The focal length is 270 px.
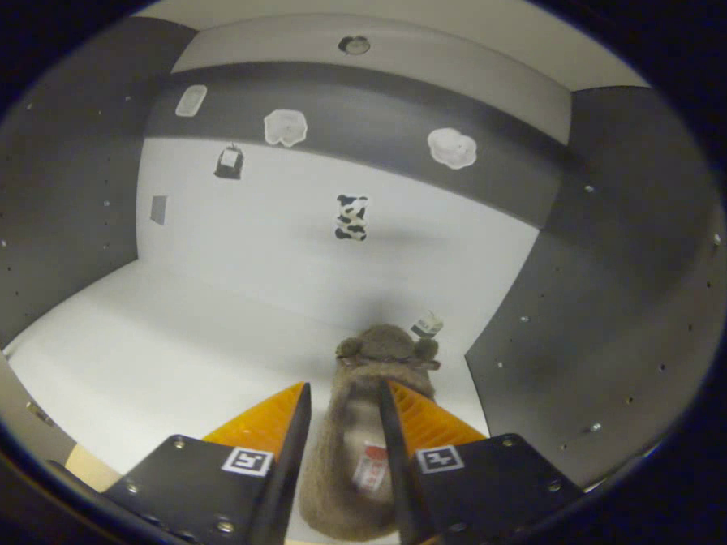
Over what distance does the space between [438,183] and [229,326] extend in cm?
27.6

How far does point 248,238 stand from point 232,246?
0.086 ft

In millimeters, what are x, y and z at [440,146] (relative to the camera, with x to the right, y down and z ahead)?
(75, -136, 215)

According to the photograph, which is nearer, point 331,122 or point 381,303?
point 331,122

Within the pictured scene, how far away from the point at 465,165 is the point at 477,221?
6.4 cm

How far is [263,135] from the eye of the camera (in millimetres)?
217

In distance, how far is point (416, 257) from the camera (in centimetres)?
26.6

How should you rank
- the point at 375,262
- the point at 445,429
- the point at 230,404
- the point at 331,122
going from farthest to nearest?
the point at 375,262 → the point at 331,122 → the point at 230,404 → the point at 445,429

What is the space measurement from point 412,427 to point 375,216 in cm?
21.1

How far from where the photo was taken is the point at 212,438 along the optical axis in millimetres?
68

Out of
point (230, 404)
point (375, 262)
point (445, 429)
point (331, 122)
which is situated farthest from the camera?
point (375, 262)

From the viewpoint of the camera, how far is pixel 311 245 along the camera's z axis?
269 mm

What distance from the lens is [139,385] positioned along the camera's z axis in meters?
0.137

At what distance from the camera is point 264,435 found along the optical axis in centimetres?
7.9

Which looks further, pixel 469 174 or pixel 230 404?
pixel 469 174

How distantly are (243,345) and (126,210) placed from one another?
0.266 m

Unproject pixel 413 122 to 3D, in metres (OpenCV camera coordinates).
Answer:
(0.050, -0.161, 0.207)

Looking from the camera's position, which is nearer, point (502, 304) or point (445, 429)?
point (445, 429)

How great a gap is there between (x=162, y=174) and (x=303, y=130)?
0.629ft

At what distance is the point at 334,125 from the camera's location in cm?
21.2

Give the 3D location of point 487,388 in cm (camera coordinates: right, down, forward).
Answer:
(13.9, 14.2, 23.8)

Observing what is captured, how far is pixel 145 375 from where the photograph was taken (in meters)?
0.149

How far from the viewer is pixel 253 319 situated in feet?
0.916
